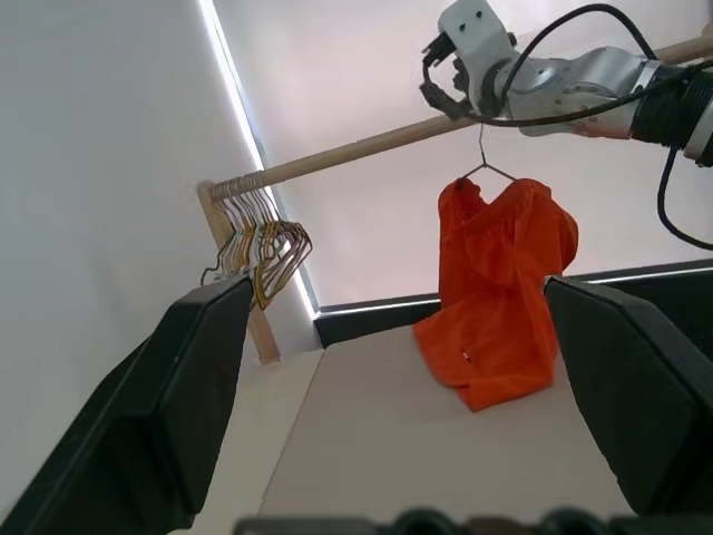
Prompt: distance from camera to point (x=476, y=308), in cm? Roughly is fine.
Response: 67

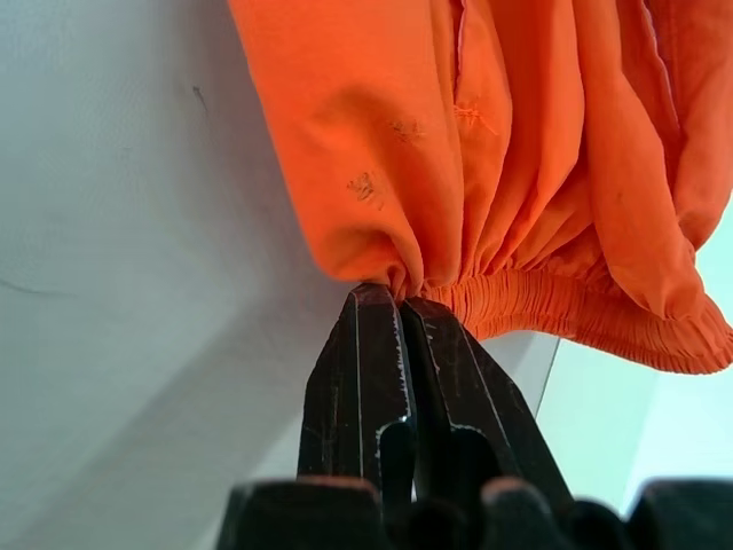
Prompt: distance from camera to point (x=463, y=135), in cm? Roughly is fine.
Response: 10

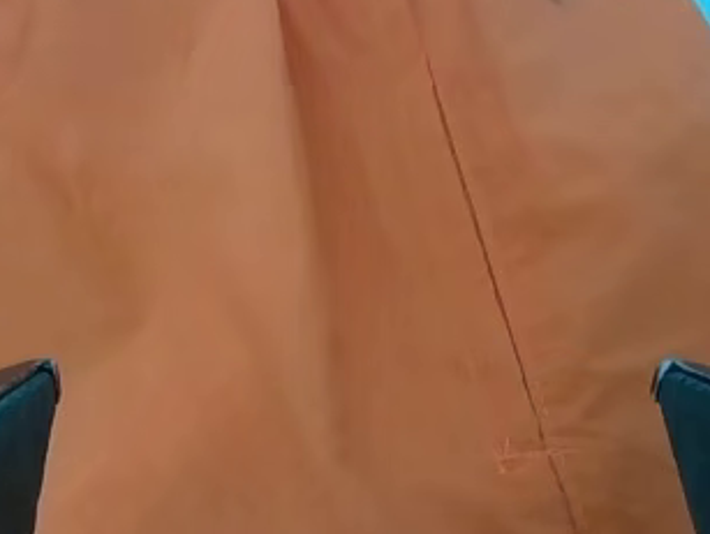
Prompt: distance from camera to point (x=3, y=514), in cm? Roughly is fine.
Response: 8

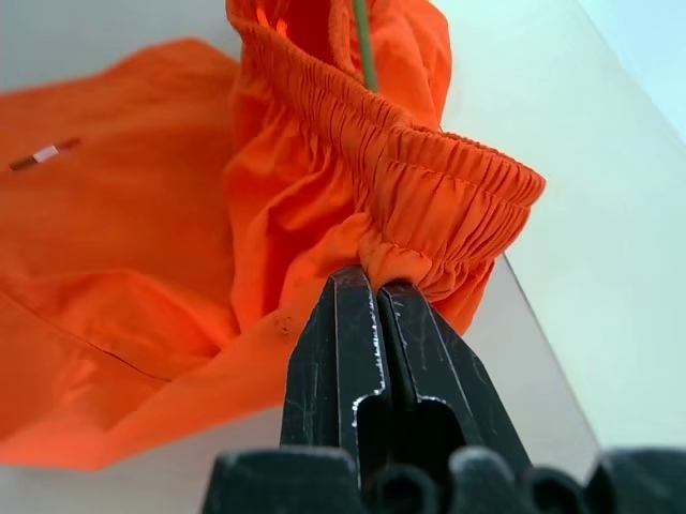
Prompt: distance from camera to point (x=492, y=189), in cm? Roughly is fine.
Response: 9

